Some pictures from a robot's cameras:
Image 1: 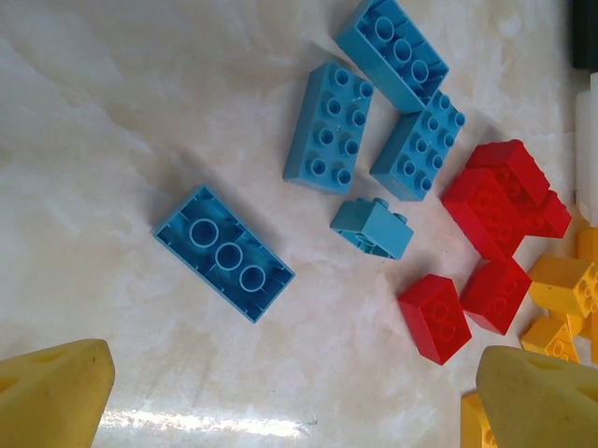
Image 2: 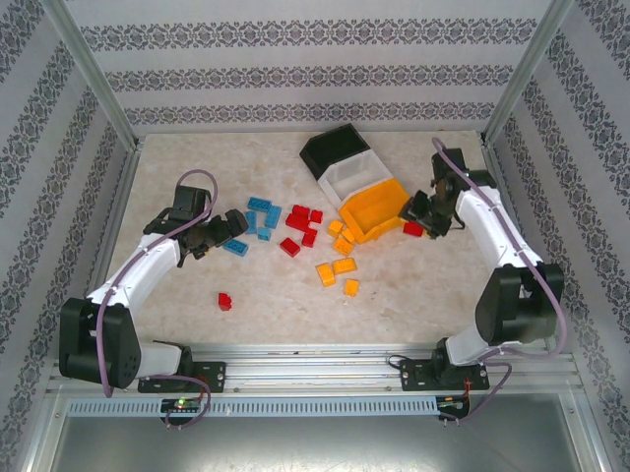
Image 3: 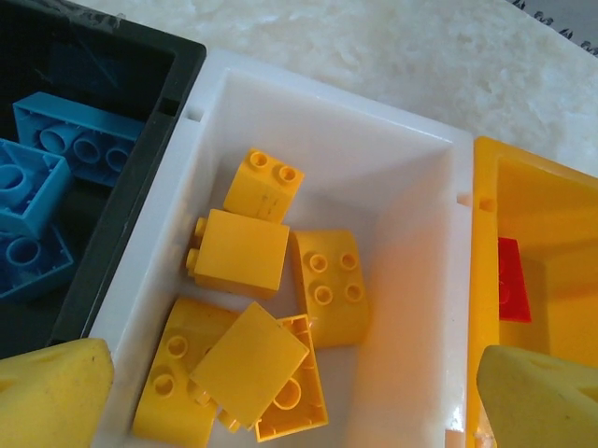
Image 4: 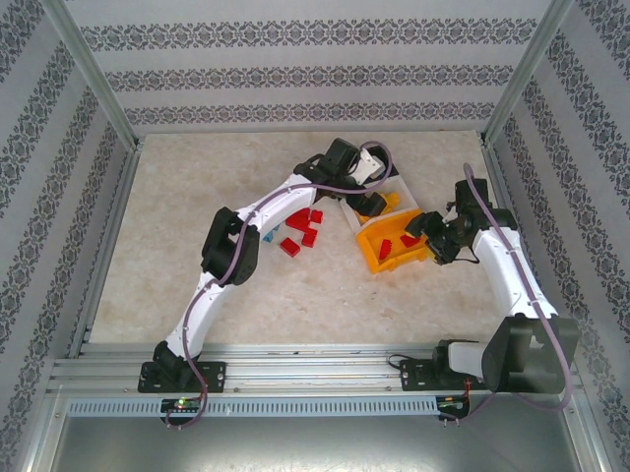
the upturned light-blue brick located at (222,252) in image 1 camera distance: 7 inches
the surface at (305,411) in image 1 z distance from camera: 9 inches
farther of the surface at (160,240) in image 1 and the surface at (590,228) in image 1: The surface at (590,228) in image 1
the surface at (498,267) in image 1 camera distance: 10 inches
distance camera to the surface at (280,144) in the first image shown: 8 inches
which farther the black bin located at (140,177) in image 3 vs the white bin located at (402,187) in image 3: The white bin
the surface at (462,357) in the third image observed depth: 5 inches
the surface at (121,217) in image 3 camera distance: 5 inches
